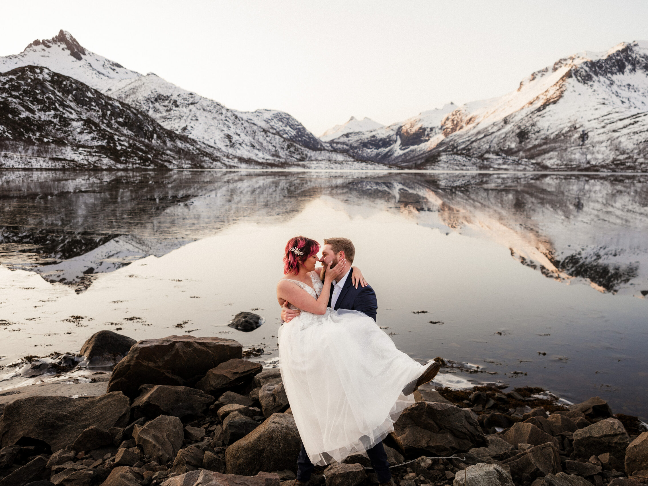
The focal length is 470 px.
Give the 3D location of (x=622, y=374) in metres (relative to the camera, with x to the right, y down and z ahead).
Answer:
(5.90, 2.60, 9.20)

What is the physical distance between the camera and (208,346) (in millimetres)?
9178

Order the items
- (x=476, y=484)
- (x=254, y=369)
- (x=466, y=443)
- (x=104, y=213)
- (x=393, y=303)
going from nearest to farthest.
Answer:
(x=476, y=484) → (x=466, y=443) → (x=254, y=369) → (x=393, y=303) → (x=104, y=213)

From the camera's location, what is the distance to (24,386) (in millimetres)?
8549

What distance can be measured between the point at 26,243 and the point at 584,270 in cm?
2331

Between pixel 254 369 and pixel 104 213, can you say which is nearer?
pixel 254 369

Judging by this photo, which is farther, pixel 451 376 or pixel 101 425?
pixel 451 376

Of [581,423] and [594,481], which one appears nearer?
[594,481]

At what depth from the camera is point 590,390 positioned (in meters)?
8.65

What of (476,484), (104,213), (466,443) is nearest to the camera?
(476,484)

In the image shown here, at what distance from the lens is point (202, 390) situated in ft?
27.7

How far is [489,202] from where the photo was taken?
45.6 m

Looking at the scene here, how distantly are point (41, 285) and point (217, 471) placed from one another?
1207cm

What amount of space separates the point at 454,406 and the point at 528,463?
4.33ft

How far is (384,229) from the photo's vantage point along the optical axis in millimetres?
27128

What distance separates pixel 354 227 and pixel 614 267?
1429cm

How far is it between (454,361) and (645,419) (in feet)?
11.2

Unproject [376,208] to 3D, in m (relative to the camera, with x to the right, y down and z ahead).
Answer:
(4.45, -2.91, 39.70)

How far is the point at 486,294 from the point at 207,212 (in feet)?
82.7

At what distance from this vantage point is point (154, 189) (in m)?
61.7

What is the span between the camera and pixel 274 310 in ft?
43.1

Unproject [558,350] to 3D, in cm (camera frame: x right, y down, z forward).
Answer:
(516, 237, 1027)

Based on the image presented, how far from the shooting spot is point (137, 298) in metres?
13.9
